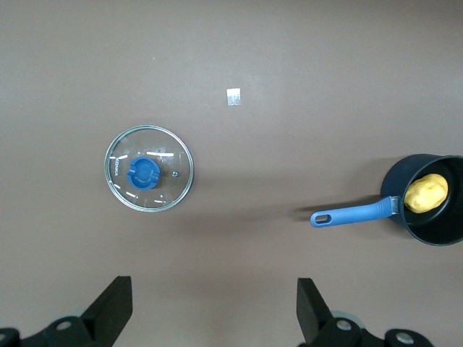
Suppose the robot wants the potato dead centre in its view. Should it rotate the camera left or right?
Right.
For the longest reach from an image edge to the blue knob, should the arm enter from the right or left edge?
Right.
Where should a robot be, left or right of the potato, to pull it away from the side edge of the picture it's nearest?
Left.
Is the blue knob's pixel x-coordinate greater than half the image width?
No.
